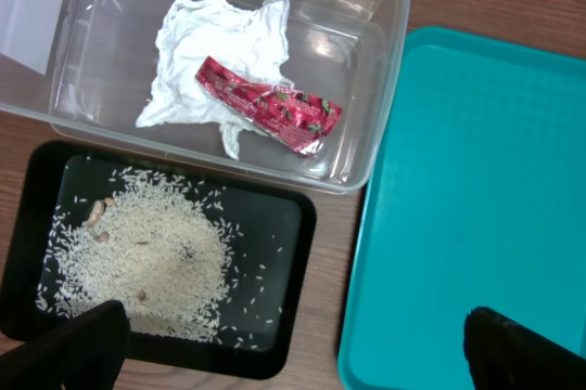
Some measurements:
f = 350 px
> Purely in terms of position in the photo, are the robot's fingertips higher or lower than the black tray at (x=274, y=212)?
Lower.
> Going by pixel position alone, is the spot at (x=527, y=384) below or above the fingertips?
Below.
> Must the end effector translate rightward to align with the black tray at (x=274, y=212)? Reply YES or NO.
NO.
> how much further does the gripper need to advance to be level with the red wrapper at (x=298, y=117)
10.5 inches.
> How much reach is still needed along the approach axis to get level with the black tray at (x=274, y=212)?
10.2 inches.
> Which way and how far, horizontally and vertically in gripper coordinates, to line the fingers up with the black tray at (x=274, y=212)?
Left: 1.0 inches, down: 4.3 inches.
